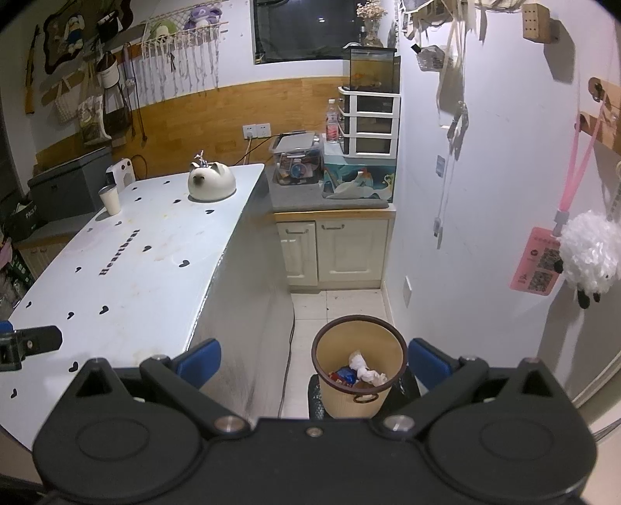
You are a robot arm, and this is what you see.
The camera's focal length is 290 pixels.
If I'm looking through this camera, how far away is the white wall located at (485, 194), in mm? -> Depth: 503 mm.
Say whether the tan waste bin located at (359, 392) is located less than 300 mm from the camera that shot this. Return a boolean. -> false
Depth comparison between the point at (82, 264) and the point at (285, 49): which is farther? -> I think the point at (285, 49).
distance camera the point at (343, 220)
[mm] -> I'd estimate 1332 mm.
Is the point at (420, 225) in excess of 2000 mm from the lens? Return a boolean. -> false
Where along the depth axis is the point at (321, 319), counting from the camera, in mm? -> 1480 mm or so.
Which sits further from the lens, the point at (395, 236) or the point at (364, 87)? -> The point at (395, 236) is further.
Tell me how far it is between the point at (82, 264) and the tan waste bin located at (359, 392). [mm] -> Roughly 868 mm in a straight line.
